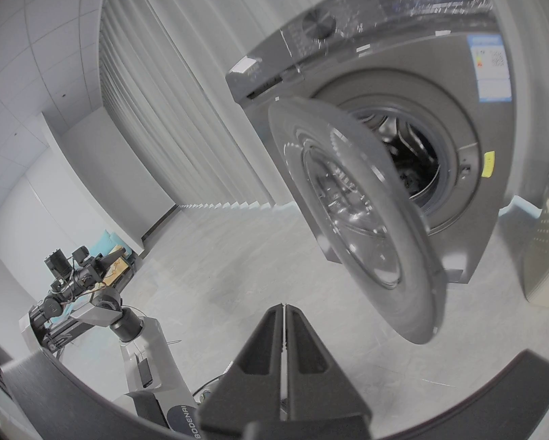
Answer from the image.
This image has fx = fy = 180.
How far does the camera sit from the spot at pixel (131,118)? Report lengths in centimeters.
The camera is 175.3 cm from the spot at pixel (131,118).
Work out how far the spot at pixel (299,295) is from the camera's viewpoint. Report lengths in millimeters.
Roughly 762 mm.
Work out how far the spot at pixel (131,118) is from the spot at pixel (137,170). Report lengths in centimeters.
Best guess: 123.3 cm.
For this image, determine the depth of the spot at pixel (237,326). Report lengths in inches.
It's 31.1 in away.
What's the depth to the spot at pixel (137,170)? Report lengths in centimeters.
Roughly 272.1 cm from the viewpoint.
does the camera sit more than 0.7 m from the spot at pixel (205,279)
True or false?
true
